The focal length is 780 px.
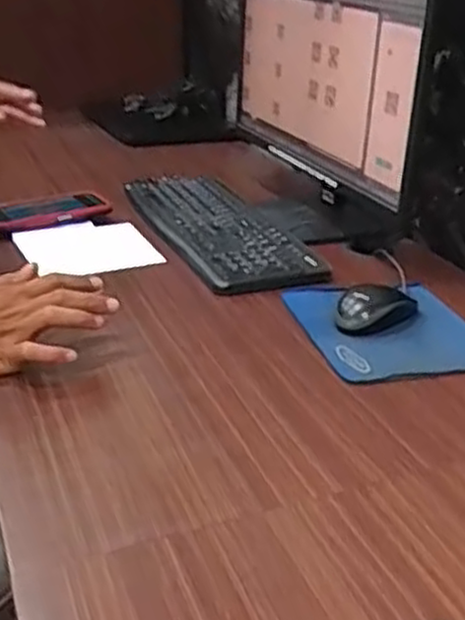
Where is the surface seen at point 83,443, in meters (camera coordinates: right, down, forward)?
(-0.122, 0.110, 0.642)

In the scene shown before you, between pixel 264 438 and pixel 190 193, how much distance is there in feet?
2.208

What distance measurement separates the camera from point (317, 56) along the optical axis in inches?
42.19

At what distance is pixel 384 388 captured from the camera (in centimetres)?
70.7

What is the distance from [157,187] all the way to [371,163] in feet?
1.349

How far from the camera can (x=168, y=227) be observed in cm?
111.1

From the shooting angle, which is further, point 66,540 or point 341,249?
point 341,249

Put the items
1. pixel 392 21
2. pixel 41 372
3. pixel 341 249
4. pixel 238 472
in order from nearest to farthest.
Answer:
pixel 238 472
pixel 41 372
pixel 392 21
pixel 341 249

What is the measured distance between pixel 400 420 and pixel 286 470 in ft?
0.411

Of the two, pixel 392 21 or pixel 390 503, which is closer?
pixel 390 503

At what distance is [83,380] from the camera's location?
0.727m

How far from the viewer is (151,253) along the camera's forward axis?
111.4 cm

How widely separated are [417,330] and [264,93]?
0.615 metres

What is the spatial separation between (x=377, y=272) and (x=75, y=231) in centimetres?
42.6

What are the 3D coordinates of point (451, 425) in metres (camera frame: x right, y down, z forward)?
(0.187, 0.099, 0.646)

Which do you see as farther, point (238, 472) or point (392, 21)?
point (392, 21)

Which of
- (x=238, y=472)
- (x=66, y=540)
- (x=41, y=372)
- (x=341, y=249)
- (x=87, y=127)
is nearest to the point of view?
(x=66, y=540)

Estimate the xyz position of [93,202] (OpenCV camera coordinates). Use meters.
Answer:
(-0.203, -0.157, 1.166)

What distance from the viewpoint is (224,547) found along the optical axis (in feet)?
1.689

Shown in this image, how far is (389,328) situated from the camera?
79.4 cm

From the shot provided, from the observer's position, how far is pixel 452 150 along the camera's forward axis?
103.9cm

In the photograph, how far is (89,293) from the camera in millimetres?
743

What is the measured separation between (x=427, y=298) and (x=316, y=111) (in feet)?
1.147
